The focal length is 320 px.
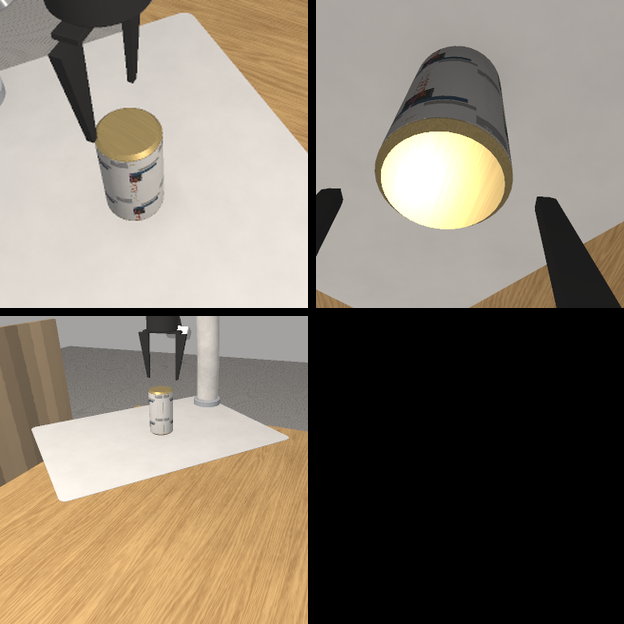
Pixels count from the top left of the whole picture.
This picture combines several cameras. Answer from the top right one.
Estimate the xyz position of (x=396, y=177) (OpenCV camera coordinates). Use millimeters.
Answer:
(-34, 11, 146)

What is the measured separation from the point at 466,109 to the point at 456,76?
39mm

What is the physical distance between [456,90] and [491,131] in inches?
1.32

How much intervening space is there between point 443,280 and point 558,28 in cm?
30.6

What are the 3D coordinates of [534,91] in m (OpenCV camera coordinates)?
(0.050, -0.049, 0.251)

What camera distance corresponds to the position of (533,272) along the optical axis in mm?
375

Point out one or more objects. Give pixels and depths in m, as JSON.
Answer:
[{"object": "can", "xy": [448, 144], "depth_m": 0.136}]

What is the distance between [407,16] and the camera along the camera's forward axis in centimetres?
22.2

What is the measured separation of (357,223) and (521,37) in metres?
0.248

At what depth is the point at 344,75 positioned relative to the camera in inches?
9.73

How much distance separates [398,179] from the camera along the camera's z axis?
0.147m

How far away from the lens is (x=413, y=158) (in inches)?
5.53

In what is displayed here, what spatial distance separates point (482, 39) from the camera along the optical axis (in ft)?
0.754

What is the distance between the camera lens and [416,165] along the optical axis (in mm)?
142

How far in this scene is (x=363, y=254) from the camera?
0.366 meters
